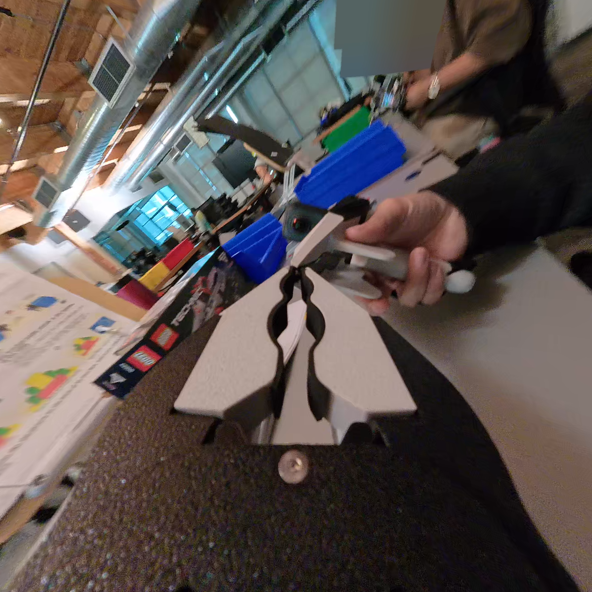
[request] Judging from the image, how far is the grey table located at (519, 368) from the printed sheet located at (41, 352)?
[reply] roughly 0.579 meters
[request] how far is it the lego box located at (179, 323) to the spot at (282, 320)
[reply] roughly 0.329 meters
[request] Looking at this photo, is the lego box located at (179, 323) or the spot at (359, 113) farther from where the picture was taken?
[reply] the spot at (359, 113)
[request] Hey, which is nearer the camera, the printed sheet located at (41, 352) or the grey table located at (519, 368)?
[reply] the grey table
[request] Could you estimate how far the spot at (510, 108) is from the camera?
[reply] roughly 0.857 meters
[request] what depth is the spot at (202, 43) at
[reply] roughly 4.645 meters
